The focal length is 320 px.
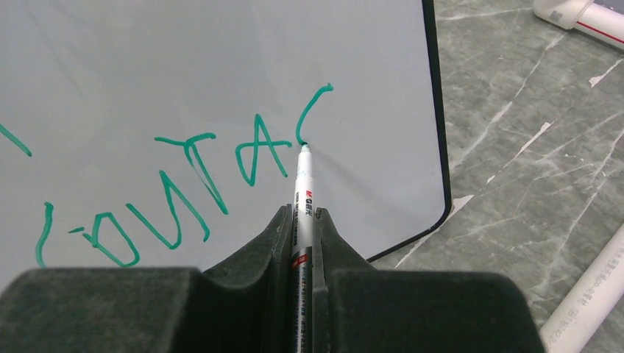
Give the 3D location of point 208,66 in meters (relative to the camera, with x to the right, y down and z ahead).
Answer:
(-0.051, -0.051, 0.149)

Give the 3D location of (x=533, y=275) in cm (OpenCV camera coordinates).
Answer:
(18.6, 8.6, 27.1)

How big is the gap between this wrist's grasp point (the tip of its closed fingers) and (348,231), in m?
0.100

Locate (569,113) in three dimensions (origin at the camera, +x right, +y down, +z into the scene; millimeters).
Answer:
(253, -62, 316)

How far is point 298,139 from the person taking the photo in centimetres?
18.4

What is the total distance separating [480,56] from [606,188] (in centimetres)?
17.8

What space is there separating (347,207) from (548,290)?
7.58 inches

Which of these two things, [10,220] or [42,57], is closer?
[42,57]

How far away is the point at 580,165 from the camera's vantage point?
0.297 meters

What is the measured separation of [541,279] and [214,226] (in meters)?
0.271

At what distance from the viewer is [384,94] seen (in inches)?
7.25

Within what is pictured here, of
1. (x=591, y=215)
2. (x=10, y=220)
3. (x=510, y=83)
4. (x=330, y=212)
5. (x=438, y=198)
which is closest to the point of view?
(x=10, y=220)

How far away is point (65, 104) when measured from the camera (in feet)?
0.460

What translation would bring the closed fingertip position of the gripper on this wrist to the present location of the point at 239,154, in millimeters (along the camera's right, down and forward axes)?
(-38, -30, 30)

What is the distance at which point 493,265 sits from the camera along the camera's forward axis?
0.279 m

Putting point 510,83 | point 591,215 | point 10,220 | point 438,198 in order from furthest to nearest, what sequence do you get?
point 510,83, point 591,215, point 438,198, point 10,220

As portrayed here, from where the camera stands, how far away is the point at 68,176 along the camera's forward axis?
6.20 inches

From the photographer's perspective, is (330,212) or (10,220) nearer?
(10,220)

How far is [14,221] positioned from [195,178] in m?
0.090

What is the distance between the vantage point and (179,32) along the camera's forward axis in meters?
0.138

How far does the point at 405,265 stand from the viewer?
0.949 feet

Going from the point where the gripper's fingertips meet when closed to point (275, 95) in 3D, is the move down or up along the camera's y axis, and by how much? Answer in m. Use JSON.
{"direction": "up", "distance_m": 0.060}

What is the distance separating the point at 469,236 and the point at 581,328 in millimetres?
98

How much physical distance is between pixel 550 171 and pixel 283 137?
0.267 m

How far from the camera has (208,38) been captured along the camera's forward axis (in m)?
0.143

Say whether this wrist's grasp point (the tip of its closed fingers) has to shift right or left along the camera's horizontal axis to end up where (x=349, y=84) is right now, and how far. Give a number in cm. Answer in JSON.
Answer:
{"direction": "right", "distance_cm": 2.3}

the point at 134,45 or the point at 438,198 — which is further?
the point at 438,198
